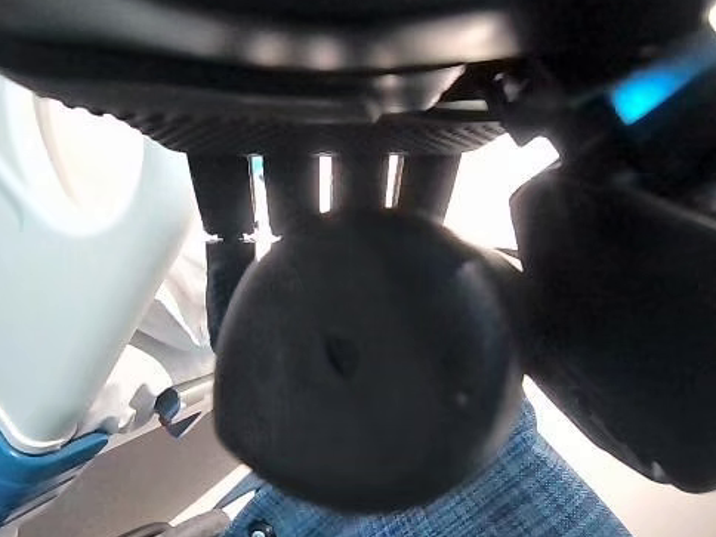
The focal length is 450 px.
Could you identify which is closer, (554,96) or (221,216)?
(554,96)

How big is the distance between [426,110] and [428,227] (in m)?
0.019

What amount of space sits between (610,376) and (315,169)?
0.068 metres

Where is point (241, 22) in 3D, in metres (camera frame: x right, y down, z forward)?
(-0.012, -0.026, 0.050)

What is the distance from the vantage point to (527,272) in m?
0.077

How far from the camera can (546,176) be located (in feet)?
0.229

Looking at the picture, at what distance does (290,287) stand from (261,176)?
4.7 centimetres

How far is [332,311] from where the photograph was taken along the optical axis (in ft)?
0.231

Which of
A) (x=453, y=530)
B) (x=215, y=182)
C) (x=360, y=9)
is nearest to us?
(x=360, y=9)

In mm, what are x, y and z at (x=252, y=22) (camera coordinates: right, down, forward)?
(-11, -26, 50)

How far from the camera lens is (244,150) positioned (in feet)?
0.287

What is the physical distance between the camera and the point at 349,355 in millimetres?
67

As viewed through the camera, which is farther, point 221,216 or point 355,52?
point 221,216

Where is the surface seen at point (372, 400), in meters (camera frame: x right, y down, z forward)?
(0.002, 0.019, 0.064)

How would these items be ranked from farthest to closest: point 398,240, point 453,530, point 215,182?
1. point 453,530
2. point 215,182
3. point 398,240

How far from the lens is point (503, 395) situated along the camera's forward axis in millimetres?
64

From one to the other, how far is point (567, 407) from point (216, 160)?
0.083m

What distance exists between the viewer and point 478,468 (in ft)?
0.209

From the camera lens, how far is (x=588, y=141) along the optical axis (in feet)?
0.217

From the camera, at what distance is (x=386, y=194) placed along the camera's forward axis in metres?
0.110

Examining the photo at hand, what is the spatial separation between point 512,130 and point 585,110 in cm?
1.1

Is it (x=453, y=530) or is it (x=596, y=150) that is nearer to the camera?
(x=596, y=150)
